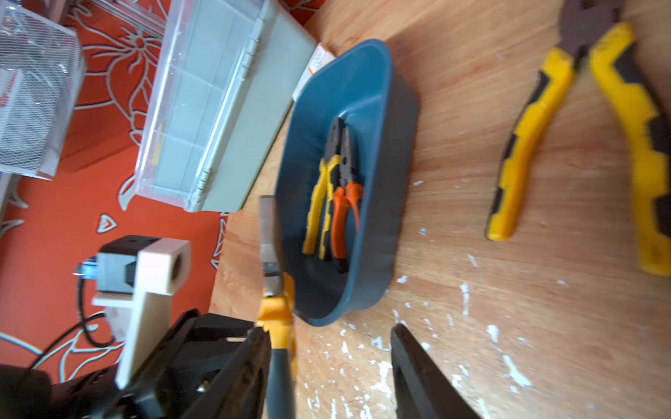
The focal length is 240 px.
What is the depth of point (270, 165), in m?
0.506
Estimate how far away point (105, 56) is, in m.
0.556
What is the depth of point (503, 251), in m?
0.160
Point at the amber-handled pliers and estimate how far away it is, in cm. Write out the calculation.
Position in the image: (348, 195)
Edge pixels: (339, 272), (354, 146)
Size in pixels = √((354 − 339)² + (272 − 146)²) = 127 px
Physical size ≈ 14.2 cm
Depth = focal length × physical size / size in pixels = 240 × 14.2 / 127 = 26.8 cm
